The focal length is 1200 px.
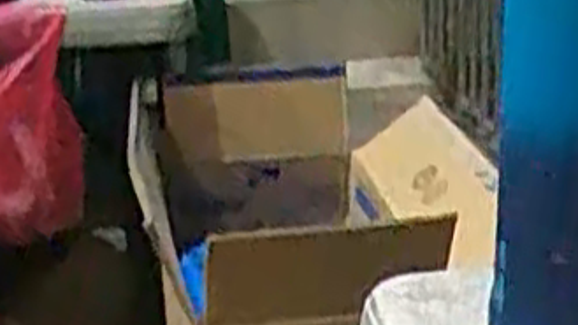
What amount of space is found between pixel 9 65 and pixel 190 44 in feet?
0.71

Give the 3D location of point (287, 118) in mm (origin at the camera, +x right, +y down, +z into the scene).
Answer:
(-2, -53, 1446)

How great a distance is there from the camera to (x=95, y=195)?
4.824 feet

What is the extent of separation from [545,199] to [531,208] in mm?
21

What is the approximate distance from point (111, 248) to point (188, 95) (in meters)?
0.24

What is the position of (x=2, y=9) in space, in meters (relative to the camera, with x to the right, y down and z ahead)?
(-0.314, -0.169, 1.371)

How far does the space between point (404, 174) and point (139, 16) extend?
14.16 inches

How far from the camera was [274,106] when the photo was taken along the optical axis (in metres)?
1.44

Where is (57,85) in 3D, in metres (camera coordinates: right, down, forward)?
(-0.265, -0.089, 1.417)

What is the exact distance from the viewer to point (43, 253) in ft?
4.60

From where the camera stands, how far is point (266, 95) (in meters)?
1.43

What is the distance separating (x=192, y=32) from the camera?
144.9cm

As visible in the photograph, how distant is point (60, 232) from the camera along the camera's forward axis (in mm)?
1428

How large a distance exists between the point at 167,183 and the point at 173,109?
89 mm

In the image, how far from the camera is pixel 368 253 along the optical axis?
1.04 m

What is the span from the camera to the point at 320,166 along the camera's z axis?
56.92 inches

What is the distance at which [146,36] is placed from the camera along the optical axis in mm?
1434

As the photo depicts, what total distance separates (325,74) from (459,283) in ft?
2.50

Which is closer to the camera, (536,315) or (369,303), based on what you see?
(369,303)
